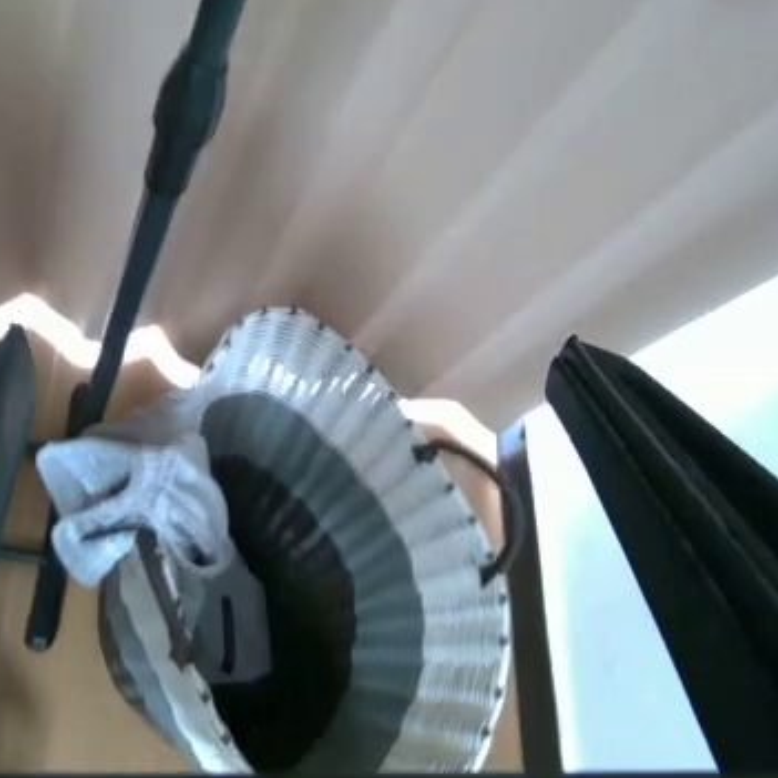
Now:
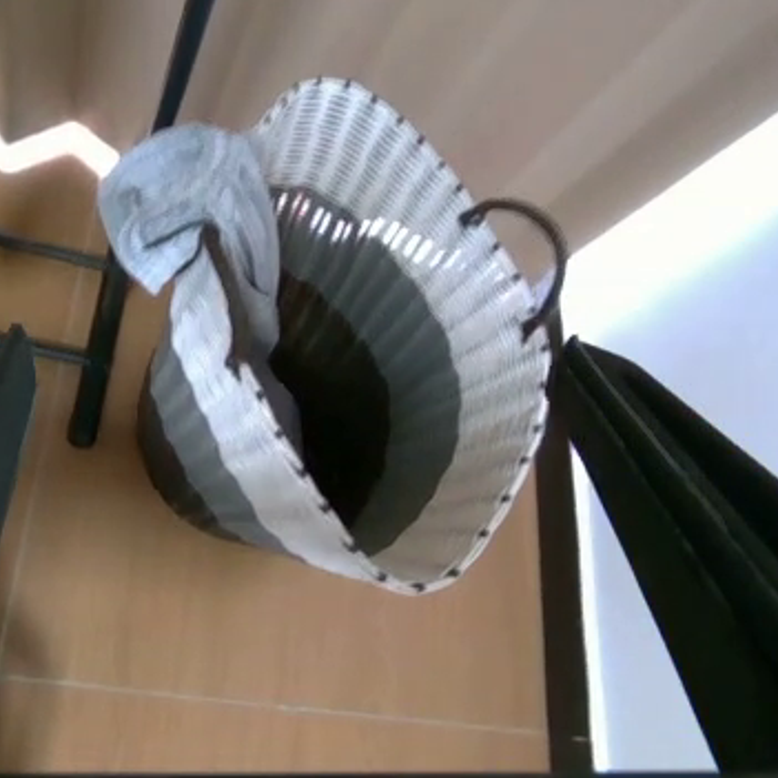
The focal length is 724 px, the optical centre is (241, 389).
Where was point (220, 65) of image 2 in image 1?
[174, 256]
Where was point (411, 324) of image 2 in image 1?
[372, 529]
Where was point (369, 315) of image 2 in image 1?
[330, 509]
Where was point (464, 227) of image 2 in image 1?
[417, 459]
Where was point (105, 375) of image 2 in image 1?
[63, 568]
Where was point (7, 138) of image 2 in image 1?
out of view
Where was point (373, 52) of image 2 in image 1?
[327, 241]
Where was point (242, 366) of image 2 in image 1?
[187, 665]
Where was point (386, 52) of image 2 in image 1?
[340, 240]
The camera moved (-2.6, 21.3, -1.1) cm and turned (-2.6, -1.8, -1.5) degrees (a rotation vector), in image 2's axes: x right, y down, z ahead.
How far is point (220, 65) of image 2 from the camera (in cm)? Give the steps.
Same point in image 1: (174, 256)
Lens distortion: small
Without the rotation = (174, 256) rotated by (2.6, 1.8, 1.5) degrees = (200, 221)
Disparity in y = 221 − 65 = 156 px
Pixels from centre = 221 − 389 = -168 px
Depth = (focal length × move down − pixels from centre × move ahead) / disparity = (724 × 21.3 − (-168) × (-1.1)) / 156 = (15421.2 − 184.8) / 156 = 15236.4 / 156 = 97.7 cm
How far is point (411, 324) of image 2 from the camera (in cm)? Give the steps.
Same point in image 1: (372, 529)
Lens distortion: small
Without the rotation = (372, 529) rotated by (2.6, 1.8, 1.5) degrees = (391, 500)
Disparity in y = 500 − 324 = 176 px
Pixels from centre = 500 − 389 = 111 px
Depth = (focal length × move down − pixels from centre × move ahead) / disparity = (724 × 21.3 − 111 × (-1.1)) / 176 = (15421.2 − (-122.1)) / 176 = 15543.3 / 176 = 88.3 cm
